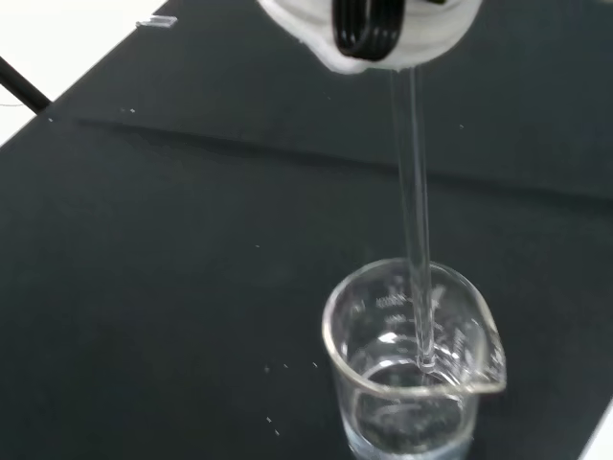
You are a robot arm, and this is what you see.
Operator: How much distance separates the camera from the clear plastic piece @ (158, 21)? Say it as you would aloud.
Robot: sixty-six centimetres
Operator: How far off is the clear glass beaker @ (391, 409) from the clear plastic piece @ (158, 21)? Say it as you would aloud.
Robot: fifty-six centimetres
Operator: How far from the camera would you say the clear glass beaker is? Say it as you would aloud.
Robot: twenty-four centimetres
